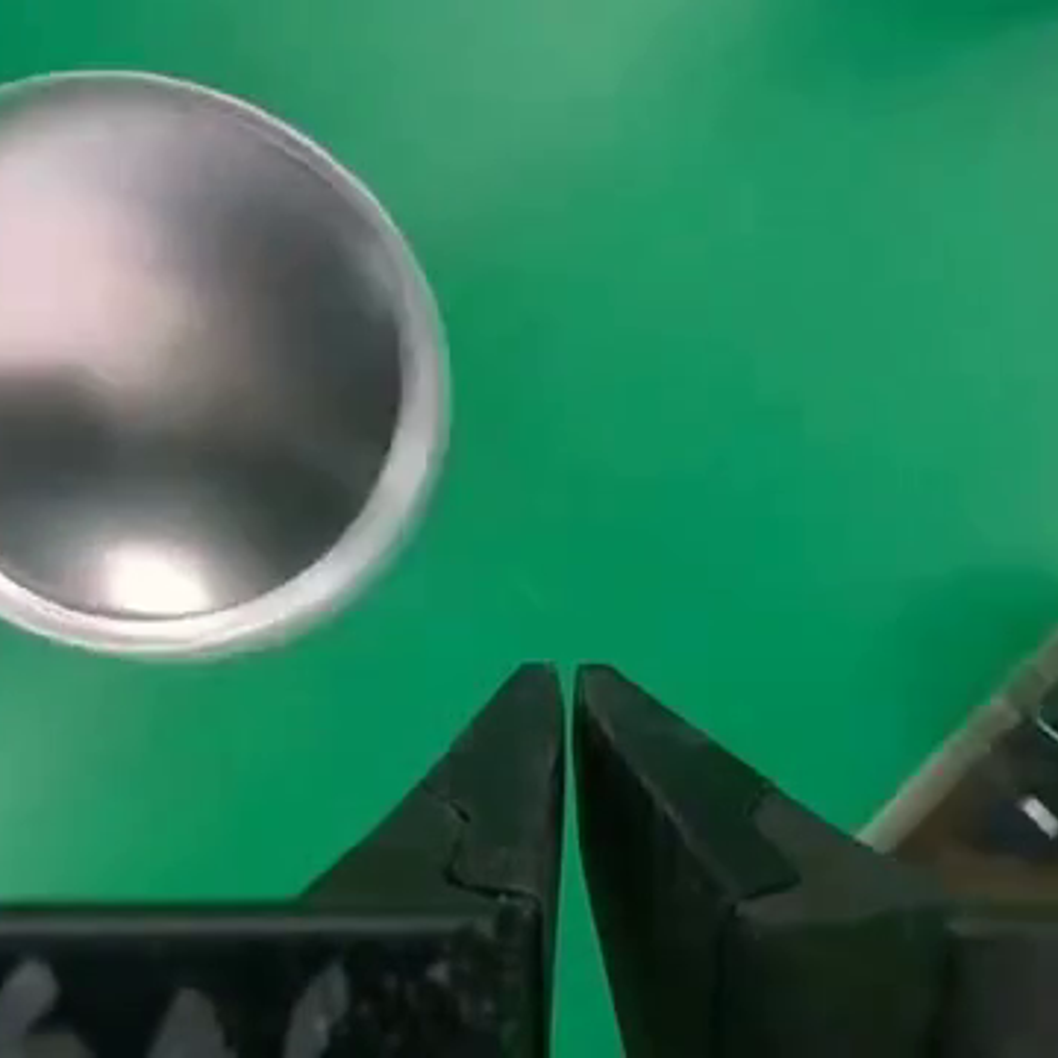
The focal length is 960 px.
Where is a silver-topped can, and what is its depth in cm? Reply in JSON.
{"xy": [133, 357], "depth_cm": 11.4}
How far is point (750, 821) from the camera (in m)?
0.068
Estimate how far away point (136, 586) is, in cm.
12.3
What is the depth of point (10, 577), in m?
0.119
